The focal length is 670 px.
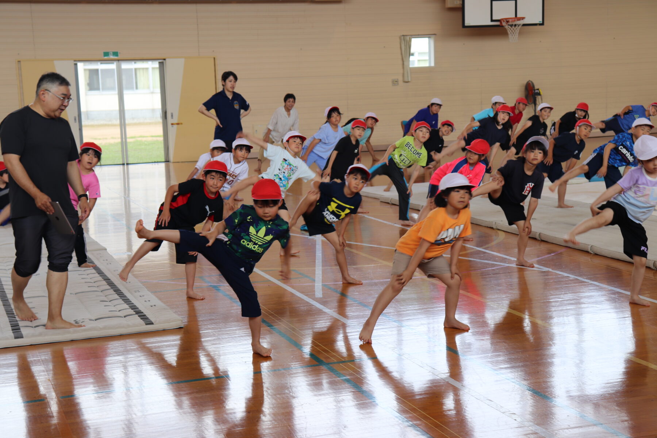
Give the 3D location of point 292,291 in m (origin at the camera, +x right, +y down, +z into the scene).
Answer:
(-0.36, 0.72, 6.66)

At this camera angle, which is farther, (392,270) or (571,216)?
(571,216)

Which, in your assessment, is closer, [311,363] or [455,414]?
[455,414]

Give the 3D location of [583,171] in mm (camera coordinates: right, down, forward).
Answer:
(3097, -584, 8211)

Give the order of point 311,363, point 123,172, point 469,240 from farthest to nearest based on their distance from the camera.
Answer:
point 123,172 > point 469,240 > point 311,363

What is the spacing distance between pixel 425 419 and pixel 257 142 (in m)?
4.61

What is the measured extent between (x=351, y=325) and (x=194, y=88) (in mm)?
15344

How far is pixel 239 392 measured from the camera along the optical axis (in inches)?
166

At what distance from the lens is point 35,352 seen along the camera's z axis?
495 centimetres

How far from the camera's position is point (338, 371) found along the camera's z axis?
15.0 ft

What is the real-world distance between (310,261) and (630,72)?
64.7 ft

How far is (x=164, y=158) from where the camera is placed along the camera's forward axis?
795 inches

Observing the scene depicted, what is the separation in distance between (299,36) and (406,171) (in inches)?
372

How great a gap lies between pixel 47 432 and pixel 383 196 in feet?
30.0

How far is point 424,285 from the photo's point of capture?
6828 mm

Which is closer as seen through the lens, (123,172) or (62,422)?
(62,422)

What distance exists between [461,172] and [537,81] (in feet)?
53.1

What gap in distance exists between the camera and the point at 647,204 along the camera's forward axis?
5.86 m

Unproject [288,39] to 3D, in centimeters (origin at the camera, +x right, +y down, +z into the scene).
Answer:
(-121, -540, 2027)

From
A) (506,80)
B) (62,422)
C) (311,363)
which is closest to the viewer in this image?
(62,422)

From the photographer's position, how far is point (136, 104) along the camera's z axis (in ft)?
70.5

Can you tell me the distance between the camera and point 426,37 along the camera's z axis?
71.0 feet

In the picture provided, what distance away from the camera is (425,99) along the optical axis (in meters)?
21.8
